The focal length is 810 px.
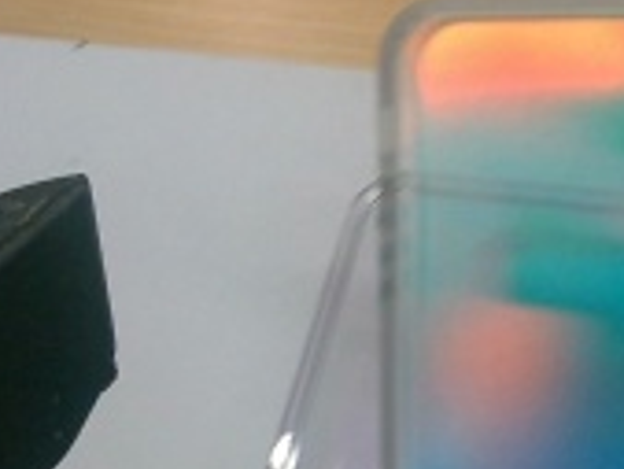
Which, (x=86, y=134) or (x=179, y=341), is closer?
(x=179, y=341)

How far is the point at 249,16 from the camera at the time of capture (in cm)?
33.5

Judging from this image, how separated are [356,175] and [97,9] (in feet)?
0.570

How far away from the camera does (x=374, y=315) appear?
22.1cm

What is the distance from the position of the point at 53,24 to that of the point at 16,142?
8.9 centimetres

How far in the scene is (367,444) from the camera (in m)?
0.204

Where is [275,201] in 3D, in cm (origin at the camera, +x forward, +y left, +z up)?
(25.3, 1.0, 1.0)

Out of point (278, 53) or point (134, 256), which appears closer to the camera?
point (134, 256)

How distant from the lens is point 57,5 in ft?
1.216

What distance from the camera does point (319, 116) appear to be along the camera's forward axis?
0.876 ft

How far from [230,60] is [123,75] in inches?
1.60

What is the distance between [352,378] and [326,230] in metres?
0.048

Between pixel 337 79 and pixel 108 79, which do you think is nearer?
pixel 337 79

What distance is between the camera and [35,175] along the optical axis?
287 mm

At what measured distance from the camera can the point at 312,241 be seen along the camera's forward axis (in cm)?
24.1

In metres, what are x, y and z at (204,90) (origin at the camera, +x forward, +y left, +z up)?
(0.287, 0.036, 0.050)

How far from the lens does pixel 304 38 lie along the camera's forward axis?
31.9cm
